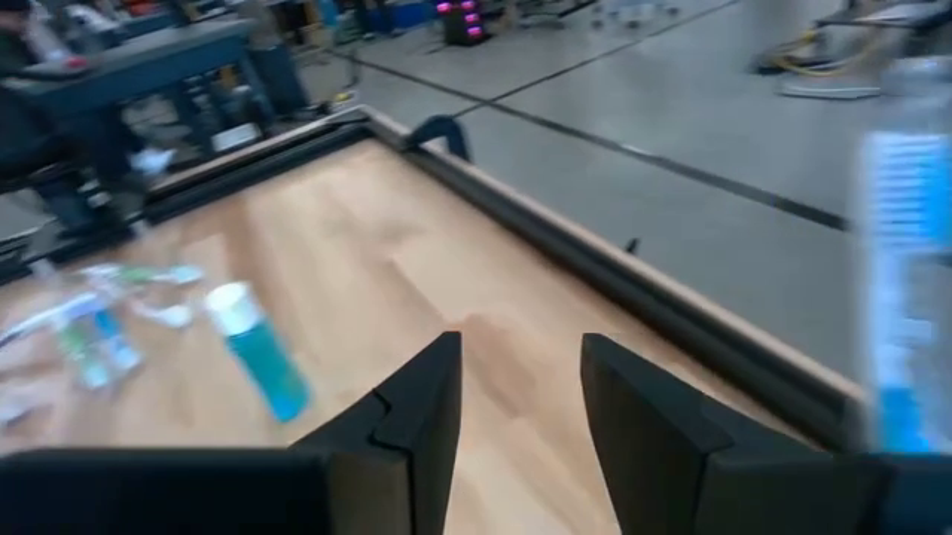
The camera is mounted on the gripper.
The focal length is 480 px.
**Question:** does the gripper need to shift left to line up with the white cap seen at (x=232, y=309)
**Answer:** yes

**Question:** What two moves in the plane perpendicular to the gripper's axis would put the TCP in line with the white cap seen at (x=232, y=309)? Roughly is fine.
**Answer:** left by 14 centimeters; down by 6 centimeters

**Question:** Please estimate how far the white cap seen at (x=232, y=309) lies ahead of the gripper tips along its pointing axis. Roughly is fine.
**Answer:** 14 centimeters

